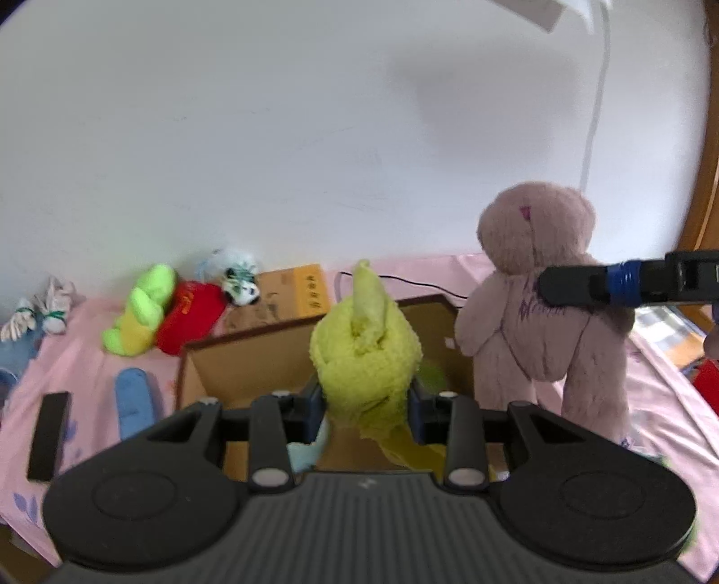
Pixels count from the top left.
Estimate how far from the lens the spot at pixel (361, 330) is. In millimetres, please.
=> 128
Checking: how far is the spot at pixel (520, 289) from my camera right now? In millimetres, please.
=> 152
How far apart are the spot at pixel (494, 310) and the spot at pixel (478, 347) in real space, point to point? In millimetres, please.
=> 21
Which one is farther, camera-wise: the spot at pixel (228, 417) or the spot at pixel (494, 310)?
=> spot at pixel (494, 310)
